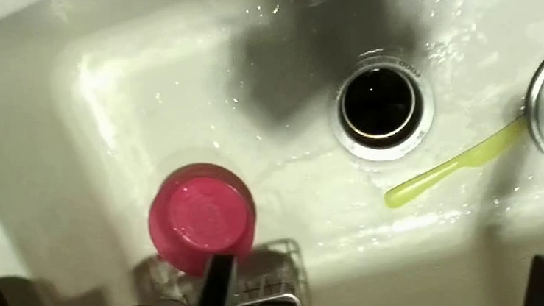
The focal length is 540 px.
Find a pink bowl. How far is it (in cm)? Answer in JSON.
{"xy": [207, 210], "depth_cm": 62.0}
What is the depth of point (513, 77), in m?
0.556
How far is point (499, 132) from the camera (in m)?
0.575
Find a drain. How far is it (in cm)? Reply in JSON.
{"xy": [380, 104], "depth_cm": 58.3}
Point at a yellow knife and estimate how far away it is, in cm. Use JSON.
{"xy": [458, 162], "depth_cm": 59.3}
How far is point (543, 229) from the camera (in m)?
0.585
